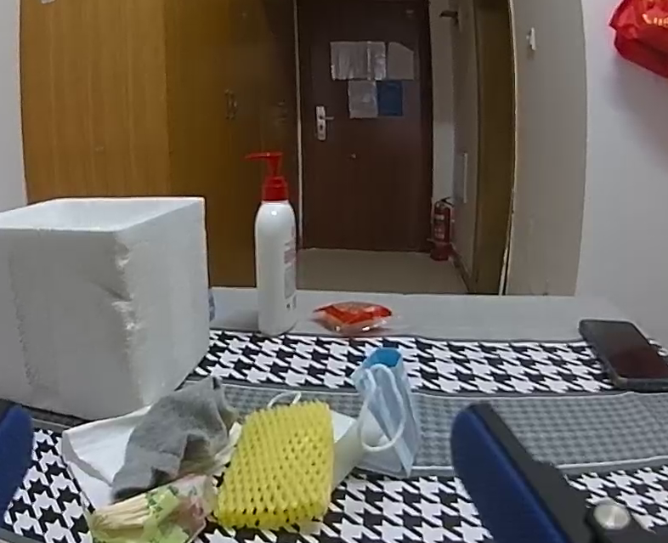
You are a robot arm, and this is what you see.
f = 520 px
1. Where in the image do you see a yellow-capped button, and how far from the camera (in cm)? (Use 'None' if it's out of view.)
None
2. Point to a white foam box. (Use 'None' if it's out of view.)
[83, 304]
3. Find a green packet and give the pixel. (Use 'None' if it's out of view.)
[151, 525]
